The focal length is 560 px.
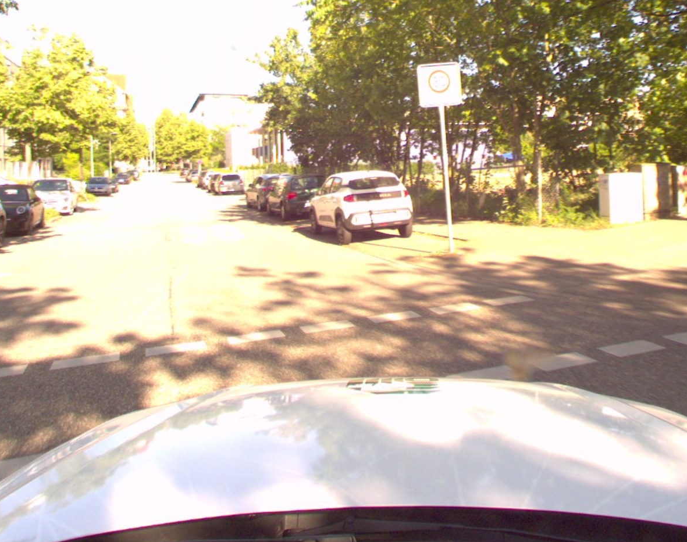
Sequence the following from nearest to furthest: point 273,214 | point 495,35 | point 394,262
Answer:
point 394,262
point 495,35
point 273,214

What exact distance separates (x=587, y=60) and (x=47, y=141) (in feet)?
64.0

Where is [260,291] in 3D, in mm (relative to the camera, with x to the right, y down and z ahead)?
(-1026, 225, 7495)

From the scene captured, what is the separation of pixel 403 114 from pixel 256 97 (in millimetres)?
13231

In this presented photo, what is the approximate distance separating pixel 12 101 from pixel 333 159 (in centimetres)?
1467

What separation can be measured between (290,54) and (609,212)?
76.3 feet

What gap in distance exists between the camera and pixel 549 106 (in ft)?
42.5

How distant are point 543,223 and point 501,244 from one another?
7.75ft

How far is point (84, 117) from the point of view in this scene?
20.9 metres

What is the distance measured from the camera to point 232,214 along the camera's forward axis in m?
22.1

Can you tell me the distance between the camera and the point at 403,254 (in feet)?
31.5

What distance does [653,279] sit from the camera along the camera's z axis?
6.69 m

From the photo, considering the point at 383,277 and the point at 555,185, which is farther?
the point at 555,185

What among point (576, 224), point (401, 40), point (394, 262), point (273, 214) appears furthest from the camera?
point (273, 214)

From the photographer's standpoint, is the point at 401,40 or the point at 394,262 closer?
the point at 394,262

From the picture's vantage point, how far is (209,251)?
38.7 feet

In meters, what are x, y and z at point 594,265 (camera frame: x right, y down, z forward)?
(3.47, -0.07, 7.65)

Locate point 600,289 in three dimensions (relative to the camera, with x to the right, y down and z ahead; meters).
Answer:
(2.97, 0.21, 6.44)

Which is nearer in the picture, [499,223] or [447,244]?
[447,244]

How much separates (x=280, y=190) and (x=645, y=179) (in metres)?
11.1

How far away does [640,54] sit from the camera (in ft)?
32.3

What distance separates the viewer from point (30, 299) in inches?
311

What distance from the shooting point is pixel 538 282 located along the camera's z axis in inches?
276
